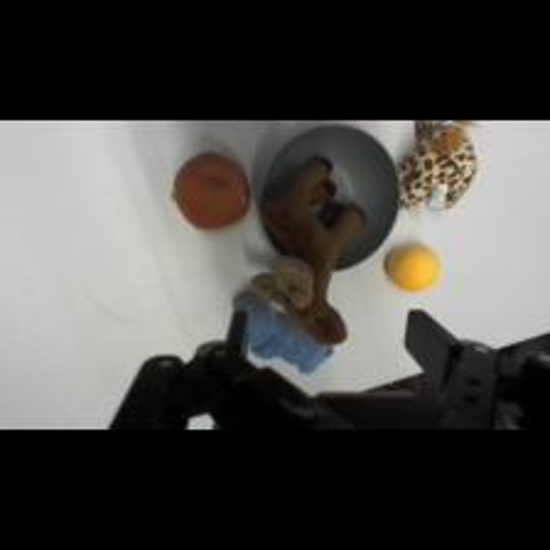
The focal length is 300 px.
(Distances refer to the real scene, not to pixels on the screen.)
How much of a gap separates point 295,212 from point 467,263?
32.3cm

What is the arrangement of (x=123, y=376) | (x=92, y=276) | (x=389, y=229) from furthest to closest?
(x=123, y=376)
(x=92, y=276)
(x=389, y=229)

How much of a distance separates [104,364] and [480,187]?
62.3cm

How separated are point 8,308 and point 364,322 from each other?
0.525m

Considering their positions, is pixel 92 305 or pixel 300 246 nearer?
pixel 300 246

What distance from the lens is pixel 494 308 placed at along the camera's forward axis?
1.630ft

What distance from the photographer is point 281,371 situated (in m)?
0.490

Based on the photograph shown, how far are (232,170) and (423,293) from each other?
349 mm

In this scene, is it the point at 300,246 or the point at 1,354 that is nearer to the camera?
the point at 300,246

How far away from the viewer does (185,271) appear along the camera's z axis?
1.401 ft

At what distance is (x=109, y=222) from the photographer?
397mm

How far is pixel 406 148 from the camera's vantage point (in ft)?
1.332

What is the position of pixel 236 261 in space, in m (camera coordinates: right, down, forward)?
(-0.057, -0.025, 0.430)

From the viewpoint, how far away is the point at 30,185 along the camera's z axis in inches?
14.72

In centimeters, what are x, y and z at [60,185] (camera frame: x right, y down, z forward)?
(-27.4, -11.9, 37.7)

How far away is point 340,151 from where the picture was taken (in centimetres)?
37.5

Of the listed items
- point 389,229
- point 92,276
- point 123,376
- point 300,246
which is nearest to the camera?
point 300,246

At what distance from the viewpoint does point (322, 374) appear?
1.650ft

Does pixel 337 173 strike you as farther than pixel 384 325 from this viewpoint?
No

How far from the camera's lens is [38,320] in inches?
16.83

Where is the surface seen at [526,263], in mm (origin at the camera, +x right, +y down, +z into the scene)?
(403, -24, 477)

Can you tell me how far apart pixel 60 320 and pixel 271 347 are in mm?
309

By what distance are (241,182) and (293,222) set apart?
0.275 ft
